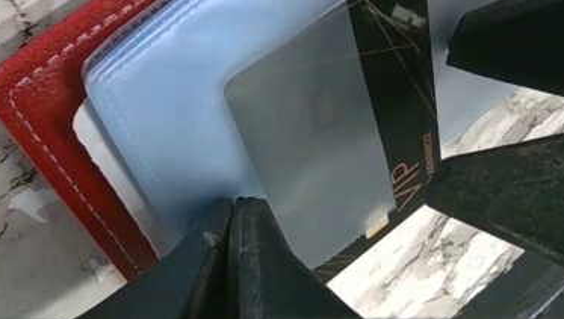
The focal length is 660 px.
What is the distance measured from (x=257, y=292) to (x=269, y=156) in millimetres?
57

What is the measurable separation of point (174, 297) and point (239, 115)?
2.06 inches

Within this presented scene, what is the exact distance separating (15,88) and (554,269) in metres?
0.318

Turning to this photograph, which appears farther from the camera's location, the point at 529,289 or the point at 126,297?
the point at 529,289

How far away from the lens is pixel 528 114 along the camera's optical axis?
9.65 inches

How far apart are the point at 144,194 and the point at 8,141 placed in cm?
2.7

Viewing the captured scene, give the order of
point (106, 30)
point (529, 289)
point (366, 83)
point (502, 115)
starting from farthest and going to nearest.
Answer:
point (529, 289) > point (502, 115) > point (366, 83) > point (106, 30)

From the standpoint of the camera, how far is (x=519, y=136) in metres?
0.250

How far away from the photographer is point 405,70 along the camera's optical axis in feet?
0.520

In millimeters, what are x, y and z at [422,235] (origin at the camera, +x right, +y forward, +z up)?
(50, 236, -27)

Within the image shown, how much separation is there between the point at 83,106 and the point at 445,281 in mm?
197

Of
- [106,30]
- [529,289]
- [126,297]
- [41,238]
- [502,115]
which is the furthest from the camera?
[529,289]

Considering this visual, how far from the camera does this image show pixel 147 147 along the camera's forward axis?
0.121 meters

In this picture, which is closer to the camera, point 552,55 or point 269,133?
point 269,133

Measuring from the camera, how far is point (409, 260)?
240mm

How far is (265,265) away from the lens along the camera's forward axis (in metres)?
0.100

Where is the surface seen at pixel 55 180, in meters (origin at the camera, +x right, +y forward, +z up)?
(-0.041, 0.117, -0.004)

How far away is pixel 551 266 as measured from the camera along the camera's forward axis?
1.141 feet

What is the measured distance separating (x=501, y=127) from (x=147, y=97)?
0.519ft

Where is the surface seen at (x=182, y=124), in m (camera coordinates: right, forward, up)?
(-0.019, 0.124, 0.007)

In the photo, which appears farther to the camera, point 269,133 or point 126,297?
point 269,133

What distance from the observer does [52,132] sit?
11.2 cm

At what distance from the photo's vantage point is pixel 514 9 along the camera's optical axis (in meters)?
0.159
